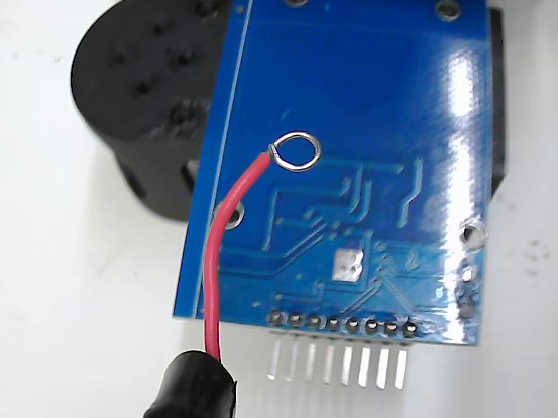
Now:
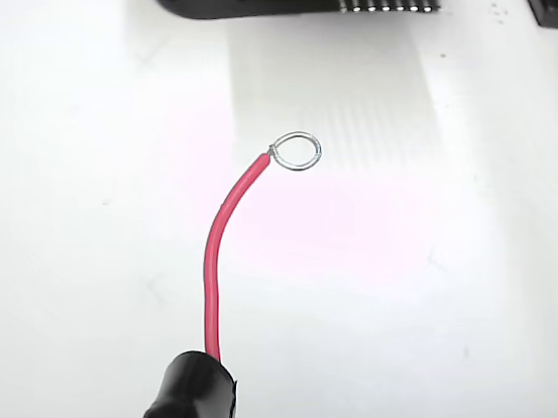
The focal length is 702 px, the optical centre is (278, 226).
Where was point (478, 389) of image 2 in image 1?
out of view
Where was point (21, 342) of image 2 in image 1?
out of view
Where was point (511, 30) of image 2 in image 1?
[543, 287]
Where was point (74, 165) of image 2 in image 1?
[15, 388]
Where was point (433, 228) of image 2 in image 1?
out of view
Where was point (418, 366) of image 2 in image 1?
out of view
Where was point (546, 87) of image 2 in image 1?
[557, 379]
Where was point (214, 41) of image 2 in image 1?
[176, 260]
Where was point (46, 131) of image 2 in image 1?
out of view
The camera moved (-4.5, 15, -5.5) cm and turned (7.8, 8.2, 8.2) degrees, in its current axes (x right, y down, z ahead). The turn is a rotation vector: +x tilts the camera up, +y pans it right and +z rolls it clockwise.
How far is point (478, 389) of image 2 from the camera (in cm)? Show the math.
Match in image 1: out of view, so can't triangulate
Estimated depth ≈ 24.5 cm
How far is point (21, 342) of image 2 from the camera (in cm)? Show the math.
Match in image 1: out of view, so can't triangulate
Estimated depth ≈ 25.8 cm
